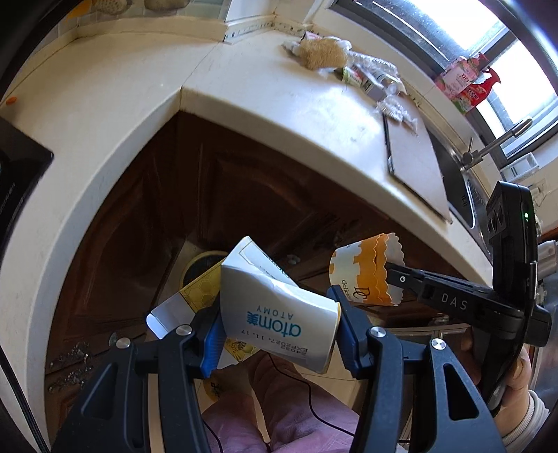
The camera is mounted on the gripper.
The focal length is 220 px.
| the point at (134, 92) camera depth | 6.8 in |
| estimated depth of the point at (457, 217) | 13.2 in |
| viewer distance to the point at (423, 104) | 20.0 in |
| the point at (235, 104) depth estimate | 8.4 in |
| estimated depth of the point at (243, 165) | 12.5 in |
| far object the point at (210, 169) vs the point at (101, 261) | the point at (210, 169) |
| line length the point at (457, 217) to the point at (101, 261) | 25.4 in |
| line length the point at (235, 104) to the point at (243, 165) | 4.4 in |
